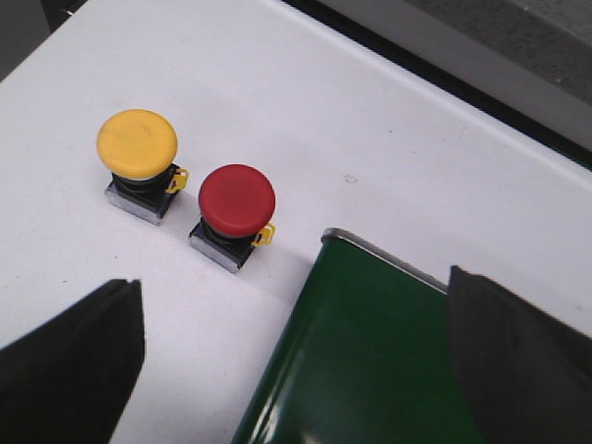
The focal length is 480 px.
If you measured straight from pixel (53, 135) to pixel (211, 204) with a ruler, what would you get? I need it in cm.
~14 cm
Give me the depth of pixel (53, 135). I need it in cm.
31 cm or so.
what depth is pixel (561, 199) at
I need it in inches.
Approximately 15 in.
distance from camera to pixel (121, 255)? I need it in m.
Close to 0.29 m.
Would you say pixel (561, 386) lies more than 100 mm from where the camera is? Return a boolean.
False
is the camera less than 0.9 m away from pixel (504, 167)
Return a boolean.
True
